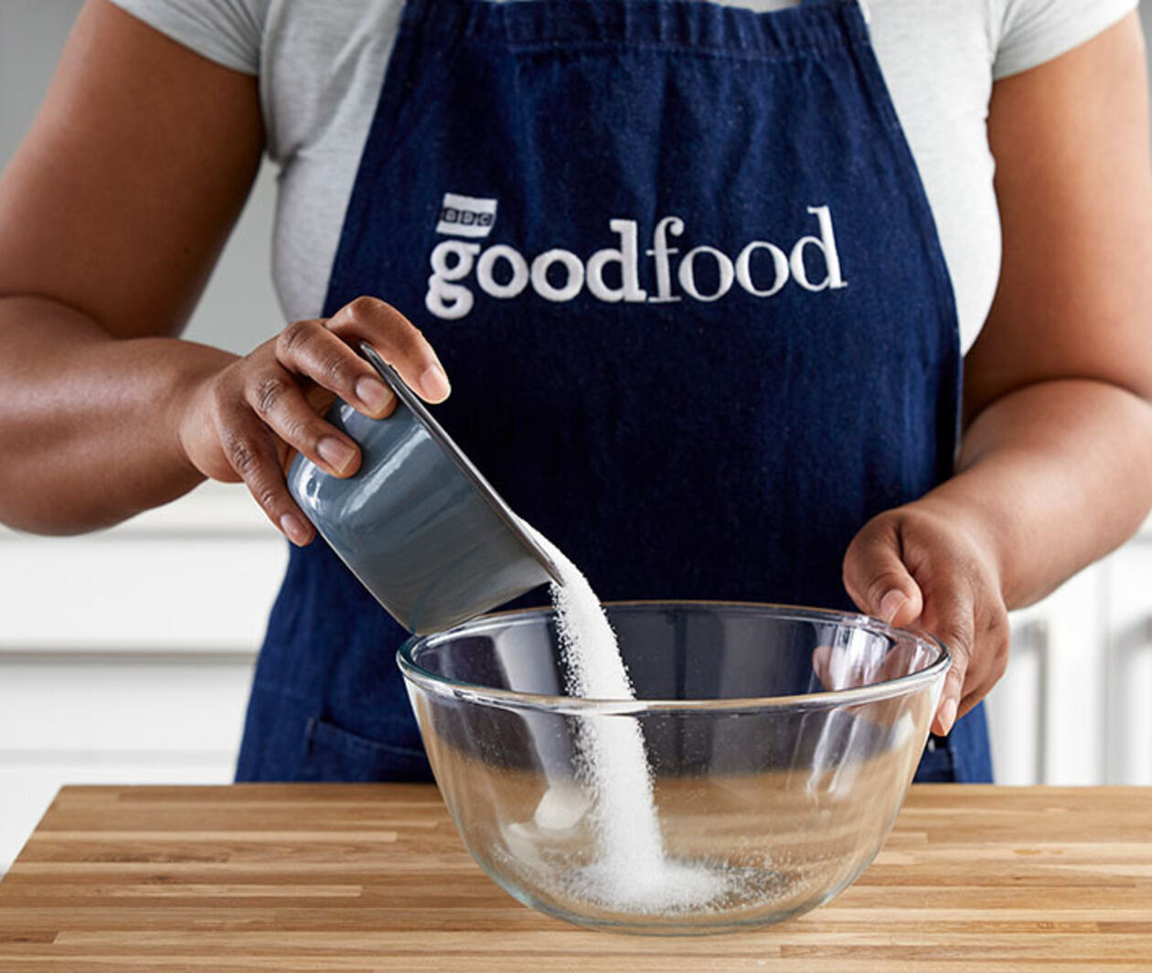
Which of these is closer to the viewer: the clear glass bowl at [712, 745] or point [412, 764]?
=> clear glass bowl at [712, 745]
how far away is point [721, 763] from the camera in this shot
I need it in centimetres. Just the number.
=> 84.6
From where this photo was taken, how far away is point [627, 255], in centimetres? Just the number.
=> 116.7
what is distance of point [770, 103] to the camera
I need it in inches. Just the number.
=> 47.4
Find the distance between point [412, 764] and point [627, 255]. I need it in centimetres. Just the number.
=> 29.1
